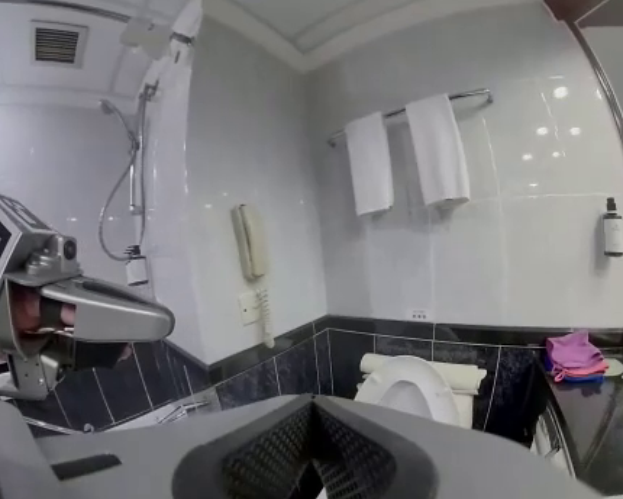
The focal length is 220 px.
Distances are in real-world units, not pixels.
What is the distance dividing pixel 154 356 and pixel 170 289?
0.670m

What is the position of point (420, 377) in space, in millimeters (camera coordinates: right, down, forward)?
(315, 357, 518)

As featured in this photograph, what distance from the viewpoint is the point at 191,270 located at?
51.6 centimetres

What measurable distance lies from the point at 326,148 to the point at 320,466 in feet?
3.324

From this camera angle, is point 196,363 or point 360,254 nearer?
point 196,363

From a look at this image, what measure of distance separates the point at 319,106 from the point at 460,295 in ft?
3.176

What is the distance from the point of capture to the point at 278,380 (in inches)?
26.73

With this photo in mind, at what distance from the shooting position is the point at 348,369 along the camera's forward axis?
0.878 metres

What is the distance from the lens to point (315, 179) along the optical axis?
3.181 ft

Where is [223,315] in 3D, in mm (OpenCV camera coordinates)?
(-245, 178, 566)

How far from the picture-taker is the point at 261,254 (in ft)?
2.027

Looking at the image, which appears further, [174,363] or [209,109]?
[174,363]

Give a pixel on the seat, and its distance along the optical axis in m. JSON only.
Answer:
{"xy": [416, 385], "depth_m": 0.518}

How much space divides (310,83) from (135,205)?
0.976 metres

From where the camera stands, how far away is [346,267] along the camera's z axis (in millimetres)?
884

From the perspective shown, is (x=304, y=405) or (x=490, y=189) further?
(x=490, y=189)

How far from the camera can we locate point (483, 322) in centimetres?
56.9

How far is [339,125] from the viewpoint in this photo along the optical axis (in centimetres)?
88.9
